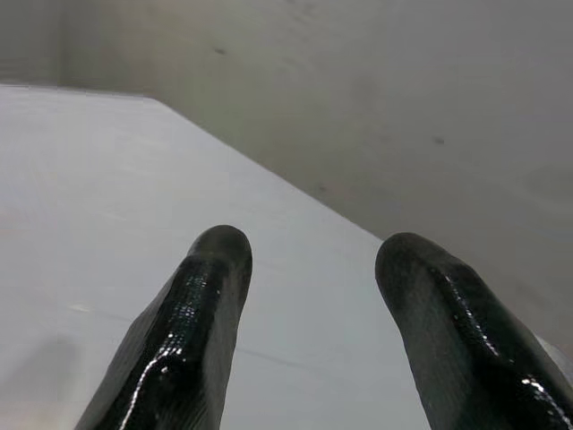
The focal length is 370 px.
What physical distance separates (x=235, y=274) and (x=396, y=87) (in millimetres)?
772

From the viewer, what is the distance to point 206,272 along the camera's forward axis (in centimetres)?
7.1

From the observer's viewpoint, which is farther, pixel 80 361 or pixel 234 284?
pixel 80 361

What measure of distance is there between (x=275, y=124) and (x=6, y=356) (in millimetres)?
752

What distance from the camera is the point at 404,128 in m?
0.768

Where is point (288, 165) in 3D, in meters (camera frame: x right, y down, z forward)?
(-0.006, -0.120, 0.864)

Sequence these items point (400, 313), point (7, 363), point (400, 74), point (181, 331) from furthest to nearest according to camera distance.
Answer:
point (400, 74) → point (7, 363) → point (400, 313) → point (181, 331)

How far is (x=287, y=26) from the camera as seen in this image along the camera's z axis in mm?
810

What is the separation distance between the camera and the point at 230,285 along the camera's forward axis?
0.075 m

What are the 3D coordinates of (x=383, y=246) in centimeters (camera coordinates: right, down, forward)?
(2.6, 0.9, 10.1)

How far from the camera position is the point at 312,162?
2.725 feet

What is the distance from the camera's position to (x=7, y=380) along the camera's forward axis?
171 millimetres

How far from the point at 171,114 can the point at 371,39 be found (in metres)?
0.439

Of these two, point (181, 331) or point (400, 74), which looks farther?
point (400, 74)

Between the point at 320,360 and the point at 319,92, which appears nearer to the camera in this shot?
the point at 320,360

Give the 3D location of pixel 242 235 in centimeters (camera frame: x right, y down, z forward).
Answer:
(-1.3, 0.5, 9.9)

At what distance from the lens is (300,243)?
1.199 feet

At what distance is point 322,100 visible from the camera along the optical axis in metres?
0.798

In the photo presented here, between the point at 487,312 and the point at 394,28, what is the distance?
817mm

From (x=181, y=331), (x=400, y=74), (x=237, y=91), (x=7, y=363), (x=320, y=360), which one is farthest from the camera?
(x=237, y=91)

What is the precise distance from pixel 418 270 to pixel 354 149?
2.411ft

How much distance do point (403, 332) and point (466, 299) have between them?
0.025 metres

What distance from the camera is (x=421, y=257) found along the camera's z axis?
3.24 inches
